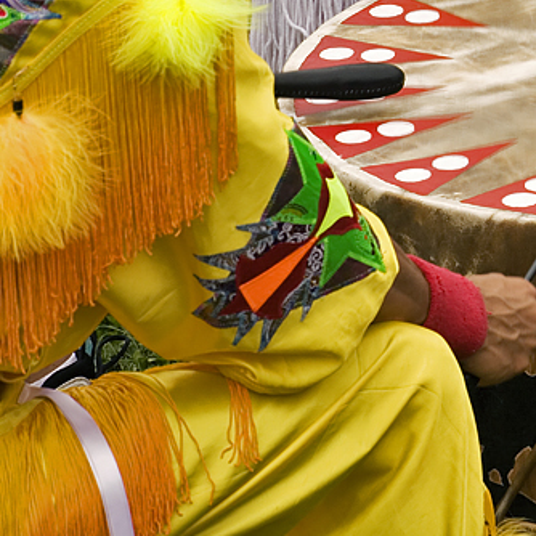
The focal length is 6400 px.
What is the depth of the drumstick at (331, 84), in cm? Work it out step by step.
Edges: (274, 85), (405, 79)
Real span ~ 11.6 cm
Span in the image = sqrt((405 - 274)**2 + (85 - 79)**2) = 131 px
Distance from the camera = focal length * real span / span in the image = 6400 * 11.6 / 131 = 566.7 cm
